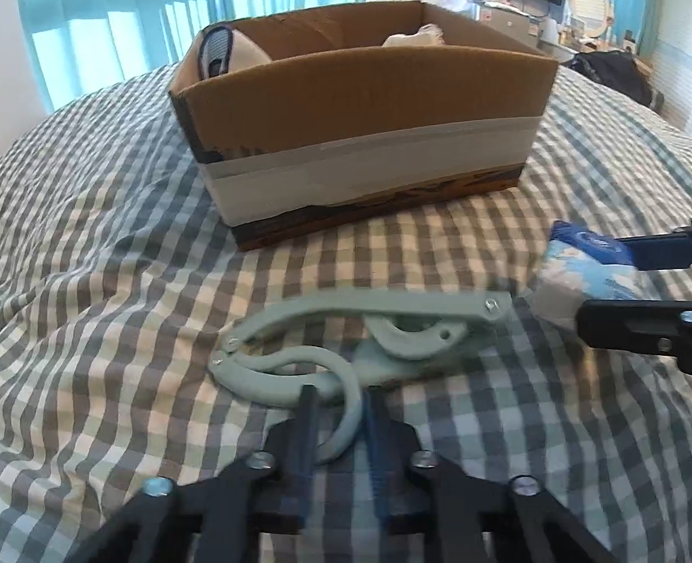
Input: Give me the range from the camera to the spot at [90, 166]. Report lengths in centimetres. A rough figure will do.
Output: 25 cm from the camera.
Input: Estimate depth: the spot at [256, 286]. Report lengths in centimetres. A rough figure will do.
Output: I'd say 18 cm.
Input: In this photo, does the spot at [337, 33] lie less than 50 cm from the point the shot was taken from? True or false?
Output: true
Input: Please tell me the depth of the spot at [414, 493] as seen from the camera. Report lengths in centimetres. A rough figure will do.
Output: About 7 cm.
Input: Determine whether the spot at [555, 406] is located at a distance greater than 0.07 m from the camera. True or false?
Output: true
